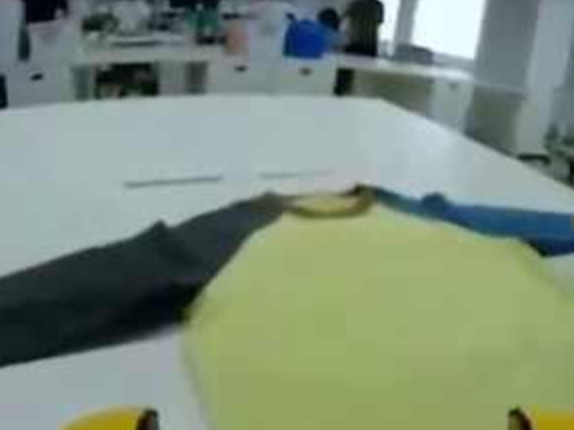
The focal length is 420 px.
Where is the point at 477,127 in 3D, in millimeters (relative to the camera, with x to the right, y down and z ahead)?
(1914, -921, 3961)

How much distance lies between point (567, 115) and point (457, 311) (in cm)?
462.6

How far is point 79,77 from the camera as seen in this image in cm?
220.3

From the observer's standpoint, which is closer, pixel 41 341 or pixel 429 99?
pixel 41 341

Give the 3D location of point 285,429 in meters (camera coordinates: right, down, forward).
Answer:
(-0.003, 0.116, 0.212)

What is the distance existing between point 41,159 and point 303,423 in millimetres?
582

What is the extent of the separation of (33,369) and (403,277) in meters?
0.302

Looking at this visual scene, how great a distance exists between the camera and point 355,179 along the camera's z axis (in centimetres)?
58.5

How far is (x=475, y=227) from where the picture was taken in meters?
0.458

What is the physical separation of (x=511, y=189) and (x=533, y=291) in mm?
328

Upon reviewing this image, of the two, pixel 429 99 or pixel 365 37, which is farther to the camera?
pixel 365 37

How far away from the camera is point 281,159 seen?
635 mm

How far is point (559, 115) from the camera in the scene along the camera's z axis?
3.700 meters

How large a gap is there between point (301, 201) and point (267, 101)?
650 mm

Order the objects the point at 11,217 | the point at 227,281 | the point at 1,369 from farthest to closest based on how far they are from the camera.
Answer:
the point at 11,217 > the point at 227,281 > the point at 1,369

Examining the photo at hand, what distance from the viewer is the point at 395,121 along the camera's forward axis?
1000mm

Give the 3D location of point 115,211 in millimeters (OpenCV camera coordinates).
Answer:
(-189, -6, 440)

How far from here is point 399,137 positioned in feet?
2.765

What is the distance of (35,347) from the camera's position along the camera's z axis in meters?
0.244

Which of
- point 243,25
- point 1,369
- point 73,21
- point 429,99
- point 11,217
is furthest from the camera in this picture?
point 429,99

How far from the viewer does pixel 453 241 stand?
0.426 meters

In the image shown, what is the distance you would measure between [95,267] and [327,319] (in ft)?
0.658

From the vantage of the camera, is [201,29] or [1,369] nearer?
[1,369]
